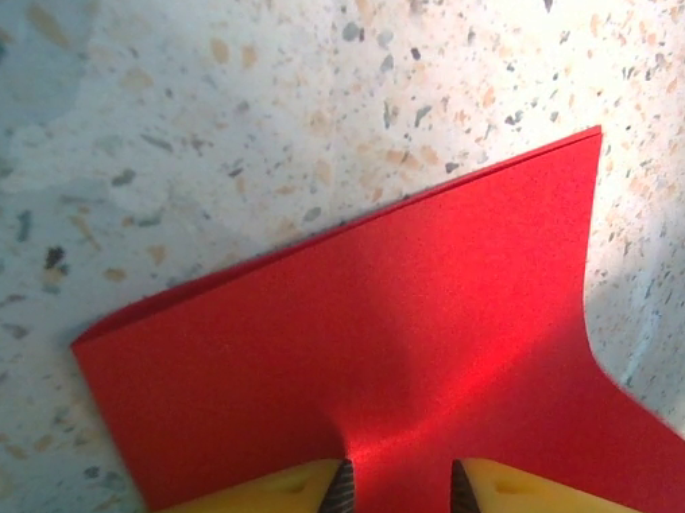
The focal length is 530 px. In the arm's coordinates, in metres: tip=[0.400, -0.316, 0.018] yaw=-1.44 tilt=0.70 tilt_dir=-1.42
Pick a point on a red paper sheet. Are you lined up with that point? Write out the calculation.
Red paper sheet: at (410, 341)
Going straight down, the gripper lands at: (383, 469)
Error right in the picture ~ 0.006 m
Error up in the picture ~ 0.025 m
Picture right, in the arm's axes = (cos(yaw), sin(yaw)) = (cos(-1.44), sin(-1.44)) = (0.130, -0.991)
Picture up, in the arm's axes = (-sin(yaw), cos(yaw)) = (0.991, 0.130)
Move = error right * picture right + error up * picture up = 0.006 * (0.130, -0.991) + 0.025 * (0.991, 0.130) = (0.026, -0.003) m
Goal = tip + move = (0.400, -0.316) + (0.026, -0.003) = (0.426, -0.319) m
Length of the move = sqrt(0.026**2 + (-0.003)**2) = 0.026 m
Lined up (within 0.02 m)? 0.026 >= 0.02, so no
